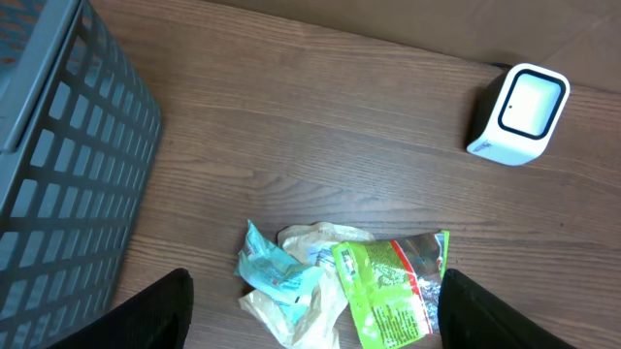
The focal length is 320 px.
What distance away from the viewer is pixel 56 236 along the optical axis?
26.3 cm

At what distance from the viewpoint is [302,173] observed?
46.7 centimetres

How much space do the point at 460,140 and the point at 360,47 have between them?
216 millimetres

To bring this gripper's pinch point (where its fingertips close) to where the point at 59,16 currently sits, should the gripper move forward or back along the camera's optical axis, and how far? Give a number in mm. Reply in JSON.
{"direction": "forward", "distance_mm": 116}

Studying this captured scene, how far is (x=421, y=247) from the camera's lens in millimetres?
420

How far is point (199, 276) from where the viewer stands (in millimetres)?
435

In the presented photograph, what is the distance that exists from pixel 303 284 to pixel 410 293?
13.5cm

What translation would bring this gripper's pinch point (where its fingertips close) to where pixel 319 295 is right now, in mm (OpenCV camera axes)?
(10, 114, 293)

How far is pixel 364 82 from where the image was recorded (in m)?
0.496

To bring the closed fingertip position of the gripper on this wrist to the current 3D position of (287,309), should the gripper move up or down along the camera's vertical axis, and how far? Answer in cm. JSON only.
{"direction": "down", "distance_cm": 13.0}

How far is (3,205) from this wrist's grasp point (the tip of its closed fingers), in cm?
22.3

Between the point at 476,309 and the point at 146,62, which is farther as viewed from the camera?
the point at 146,62

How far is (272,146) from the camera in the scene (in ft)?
1.542

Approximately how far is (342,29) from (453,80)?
0.198 metres

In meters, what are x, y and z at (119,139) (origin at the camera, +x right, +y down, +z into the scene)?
(-0.205, -0.039, 0.334)

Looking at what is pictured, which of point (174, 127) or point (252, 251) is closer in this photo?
point (252, 251)

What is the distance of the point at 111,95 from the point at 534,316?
0.610 meters

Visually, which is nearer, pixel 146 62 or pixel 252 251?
pixel 252 251

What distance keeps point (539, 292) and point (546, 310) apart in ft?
0.091

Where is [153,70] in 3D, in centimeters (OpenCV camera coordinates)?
(-24.2, -16.1, 47.7)

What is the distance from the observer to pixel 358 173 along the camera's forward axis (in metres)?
0.472

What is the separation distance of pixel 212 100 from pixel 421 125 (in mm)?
324

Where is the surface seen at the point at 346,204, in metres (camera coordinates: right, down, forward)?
(0.051, 0.042, 0.464)

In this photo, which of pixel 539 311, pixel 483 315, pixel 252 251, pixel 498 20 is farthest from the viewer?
pixel 539 311

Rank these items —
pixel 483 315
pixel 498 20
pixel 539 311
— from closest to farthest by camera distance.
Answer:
pixel 483 315
pixel 498 20
pixel 539 311

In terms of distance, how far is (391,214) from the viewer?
46.6 cm

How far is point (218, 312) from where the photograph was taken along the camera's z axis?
429 millimetres
